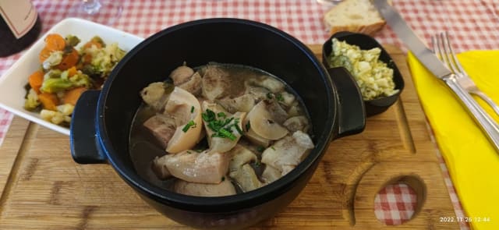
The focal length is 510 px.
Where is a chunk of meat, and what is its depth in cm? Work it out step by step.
Pixel: (192, 166)
Opposite edges: (153, 165), (228, 167)
Size in the image = sqrt((228 - 153)^2 + (167 - 165)^2) = 75 px
Real size ≈ 5.4 cm
Depth = focal length * real size / size in the image = 510 * 5.4 / 75 = 36.7 cm
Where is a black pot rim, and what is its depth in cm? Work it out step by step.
Pixel: (222, 200)
Opposite edges: (105, 153), (337, 118)
Size in the image = sqrt((337 - 105)^2 + (153 - 118)^2) = 235 px
Real size ≈ 14.6 cm
Depth = focal length * real size / size in the image = 510 * 14.6 / 235 = 31.7 cm
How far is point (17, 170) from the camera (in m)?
0.44
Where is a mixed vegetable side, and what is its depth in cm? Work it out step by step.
Pixel: (68, 75)
Opposite edges: (28, 110), (103, 41)
Size in the image = sqrt((103 - 28)^2 + (110 - 41)^2) = 102 px
Real size ≈ 9.8 cm
Depth = focal length * real size / size in the image = 510 * 9.8 / 102 = 49.0 cm
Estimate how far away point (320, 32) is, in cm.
59.8
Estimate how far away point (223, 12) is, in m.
0.62
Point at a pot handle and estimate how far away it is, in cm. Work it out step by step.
Pixel: (86, 130)
Opposite edges: (85, 91), (86, 163)
Size in the image = sqrt((86 - 85)^2 + (163 - 91)^2) = 72 px
Real size ≈ 5.0 cm
Depth = focal length * real size / size in the image = 510 * 5.0 / 72 = 35.4 cm
